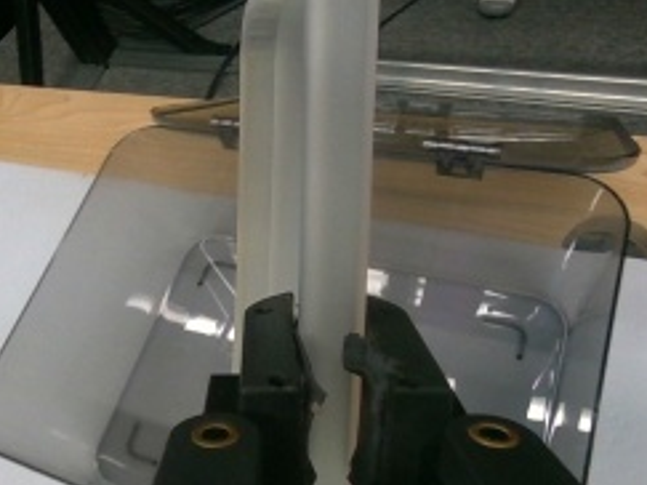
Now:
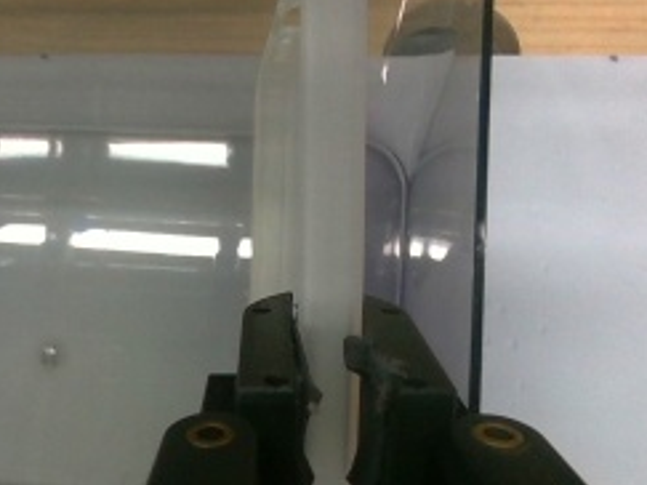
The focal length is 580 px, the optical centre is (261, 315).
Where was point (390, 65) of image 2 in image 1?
[569, 255]
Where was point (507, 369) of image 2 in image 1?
[623, 461]
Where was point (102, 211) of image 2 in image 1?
hidden
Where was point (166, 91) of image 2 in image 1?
[414, 247]
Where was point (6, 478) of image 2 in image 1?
hidden
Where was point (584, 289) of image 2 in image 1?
out of view
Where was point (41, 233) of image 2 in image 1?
hidden
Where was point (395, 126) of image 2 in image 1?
[564, 293]
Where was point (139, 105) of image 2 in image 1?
[396, 253]
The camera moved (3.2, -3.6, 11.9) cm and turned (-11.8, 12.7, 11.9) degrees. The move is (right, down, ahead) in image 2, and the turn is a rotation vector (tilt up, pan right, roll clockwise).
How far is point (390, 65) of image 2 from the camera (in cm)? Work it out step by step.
In image 1: (569, 255)
Lens distortion: small
With the camera's turn undone = (569, 255) rotated by (11.8, -12.7, -11.9) degrees = (401, 92)
Disparity in y = 92 - 65 = 27 px
Pixels from centre = 92 - 315 = -223 px
Depth = (focal length * move down - pixels from centre * move ahead) / disparity = (580 * (-3.6) - (-223) * 11.9) / 27 = (-2088 - (-2653.7)) / 27 = 565.7 / 27 = 21.0 cm
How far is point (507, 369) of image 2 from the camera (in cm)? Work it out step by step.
In image 1: (623, 461)
Lens distortion: small
With the camera's turn undone = (623, 461) rotated by (11.8, -12.7, -11.9) degrees = (467, 275)
Disparity in y = 275 - 369 = -94 px
Pixels from centre = 275 - 315 = -40 px
Depth = (focal length * move down - pixels from centre * move ahead) / disparity = (580 * (-3.6) - (-40) * 11.9) / (-94) = (-2088 - (-476)) / (-94) = -1612 / (-94) = 17.1 cm
